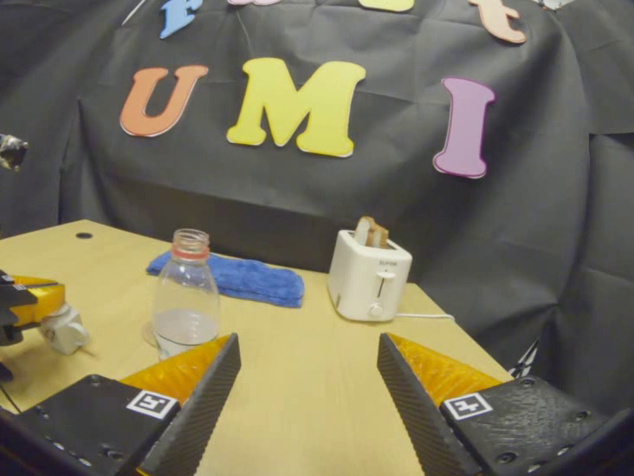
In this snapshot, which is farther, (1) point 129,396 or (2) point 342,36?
(2) point 342,36

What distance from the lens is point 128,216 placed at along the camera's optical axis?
2.608 ft

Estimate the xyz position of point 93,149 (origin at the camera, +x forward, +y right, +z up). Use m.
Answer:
(0.736, -0.793, 0.359)

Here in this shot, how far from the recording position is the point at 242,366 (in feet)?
1.035

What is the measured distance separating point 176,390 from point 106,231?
94.2cm

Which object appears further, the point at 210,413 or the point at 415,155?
the point at 415,155

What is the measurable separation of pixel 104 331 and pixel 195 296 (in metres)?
0.224

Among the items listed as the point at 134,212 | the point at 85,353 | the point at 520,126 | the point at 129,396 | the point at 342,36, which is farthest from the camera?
the point at 134,212

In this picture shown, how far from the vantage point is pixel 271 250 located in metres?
0.783

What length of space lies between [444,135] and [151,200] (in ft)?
2.834

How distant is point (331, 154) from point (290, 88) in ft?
0.844

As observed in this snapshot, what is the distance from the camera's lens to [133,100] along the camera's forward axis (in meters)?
0.759

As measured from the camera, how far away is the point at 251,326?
1.373 ft

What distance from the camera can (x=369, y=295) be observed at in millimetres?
504

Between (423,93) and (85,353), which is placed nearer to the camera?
(85,353)

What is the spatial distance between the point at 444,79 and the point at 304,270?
0.701 metres

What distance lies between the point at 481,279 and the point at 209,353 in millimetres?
735

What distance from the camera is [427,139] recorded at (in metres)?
0.629

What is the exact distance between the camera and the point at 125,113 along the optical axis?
2.495ft

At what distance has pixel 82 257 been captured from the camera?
0.515 meters

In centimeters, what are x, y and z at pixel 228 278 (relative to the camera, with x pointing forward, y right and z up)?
(53.2, -17.2, -8.9)

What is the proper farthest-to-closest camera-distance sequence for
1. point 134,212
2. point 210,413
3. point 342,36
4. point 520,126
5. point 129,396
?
point 134,212 > point 342,36 > point 520,126 > point 210,413 > point 129,396

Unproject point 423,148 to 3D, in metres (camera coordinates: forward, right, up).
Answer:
(0.638, 0.262, 0.248)
